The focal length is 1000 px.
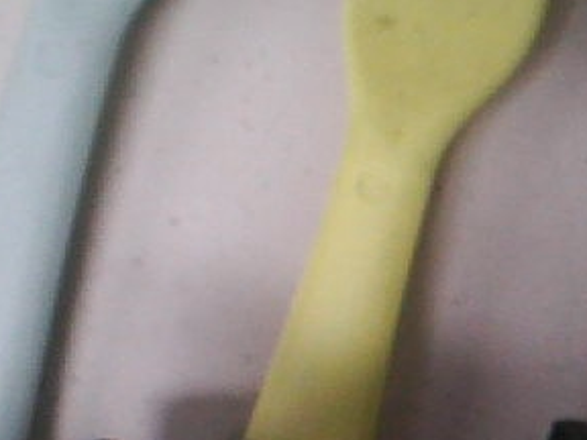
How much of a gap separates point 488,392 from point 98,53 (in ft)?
0.215

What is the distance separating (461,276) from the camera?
0.424 feet

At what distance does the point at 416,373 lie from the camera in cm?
13.0

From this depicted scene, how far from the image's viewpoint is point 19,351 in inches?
5.02

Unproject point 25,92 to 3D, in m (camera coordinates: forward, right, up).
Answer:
(0.130, -0.034, 0.016)

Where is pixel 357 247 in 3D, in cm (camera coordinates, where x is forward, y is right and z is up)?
(12.3, 0.8, -0.3)

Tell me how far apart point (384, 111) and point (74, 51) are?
3.9 centimetres

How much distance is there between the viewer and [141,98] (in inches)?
5.11

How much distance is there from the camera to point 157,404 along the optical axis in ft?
0.435

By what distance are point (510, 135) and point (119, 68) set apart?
5.1cm

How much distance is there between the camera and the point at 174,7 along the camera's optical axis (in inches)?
5.08

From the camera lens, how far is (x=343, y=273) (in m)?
0.123

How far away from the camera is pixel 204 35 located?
0.129 metres

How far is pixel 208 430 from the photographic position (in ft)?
0.434

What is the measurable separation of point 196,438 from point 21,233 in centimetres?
3.5

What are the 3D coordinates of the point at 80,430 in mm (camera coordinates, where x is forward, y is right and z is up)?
(132, -28, -28)

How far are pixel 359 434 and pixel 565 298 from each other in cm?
3.2

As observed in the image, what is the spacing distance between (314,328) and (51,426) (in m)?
0.038
